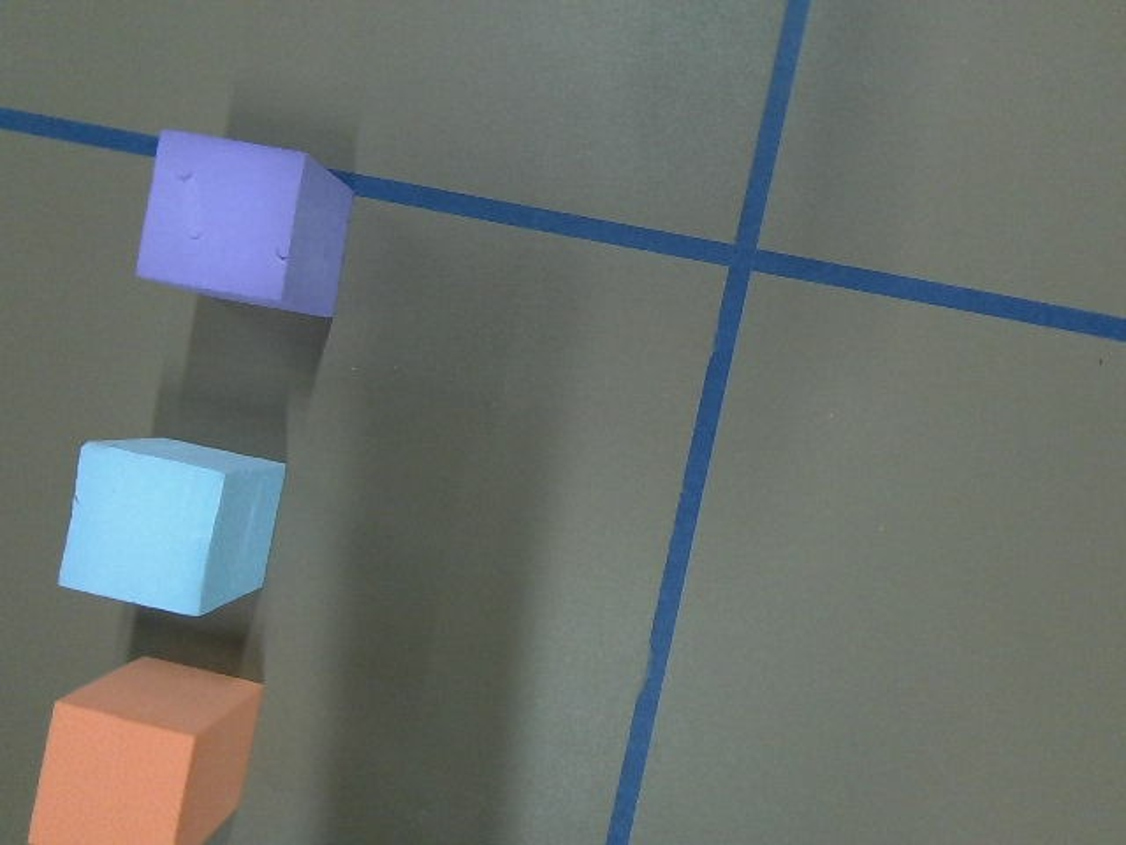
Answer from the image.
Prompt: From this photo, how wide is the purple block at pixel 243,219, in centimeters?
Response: About 8.0 cm, judging by the image.

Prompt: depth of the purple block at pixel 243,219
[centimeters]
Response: Roughly 32.4 cm from the viewpoint.

